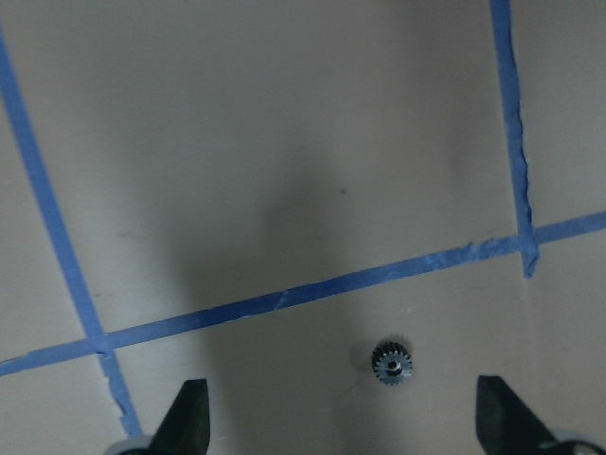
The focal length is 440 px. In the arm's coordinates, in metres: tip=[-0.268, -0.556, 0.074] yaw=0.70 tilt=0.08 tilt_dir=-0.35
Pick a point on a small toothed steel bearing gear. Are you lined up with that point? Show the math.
Small toothed steel bearing gear: at (392, 364)
Going straight down, the gripper lands at: (322, 304)
Gap right in the image: about 0.039 m
Gap up in the image: about -0.036 m
Image right, in the arm's axes = (cos(yaw), sin(yaw)) = (cos(0.70), sin(0.70)) = (0.765, 0.644)
Image up, in the arm's axes = (-sin(yaw), cos(yaw)) = (-0.644, 0.765)
Move = gap right * image right + gap up * image up = 0.039 * (0.765, 0.644) + (-0.036) * (-0.644, 0.765) = (0.053, -0.002) m
Goal = tip + move = (-0.268, -0.556) + (0.053, -0.002) = (-0.215, -0.558) m
Distance to move = sqrt(0.053^2 + (-0.002)^2) = 0.053 m
Lined up (within 0.02 m)? 0.053 >= 0.02, so no
